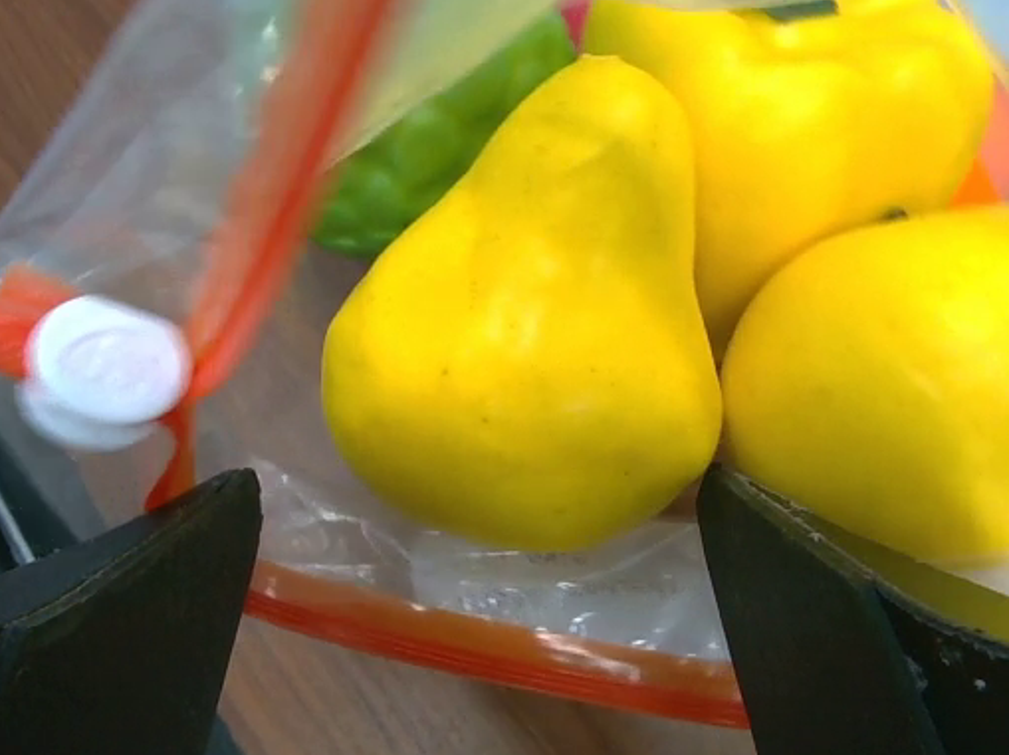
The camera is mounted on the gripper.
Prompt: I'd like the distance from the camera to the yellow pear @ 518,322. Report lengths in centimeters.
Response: 12.0 cm

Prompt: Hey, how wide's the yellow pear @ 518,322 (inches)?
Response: 2.9 in

